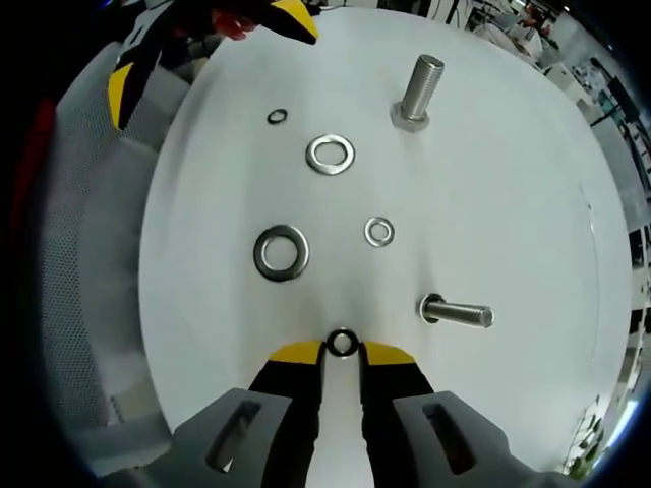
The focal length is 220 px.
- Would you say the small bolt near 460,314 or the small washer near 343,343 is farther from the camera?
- The small washer
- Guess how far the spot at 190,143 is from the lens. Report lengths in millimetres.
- About 151 millimetres
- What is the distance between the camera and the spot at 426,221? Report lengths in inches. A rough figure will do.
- About 5 inches
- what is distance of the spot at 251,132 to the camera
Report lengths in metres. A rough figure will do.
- About 0.15 metres
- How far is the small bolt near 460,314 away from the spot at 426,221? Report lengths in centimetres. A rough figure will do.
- About 7 centimetres
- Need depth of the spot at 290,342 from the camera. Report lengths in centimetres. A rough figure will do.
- About 12 centimetres
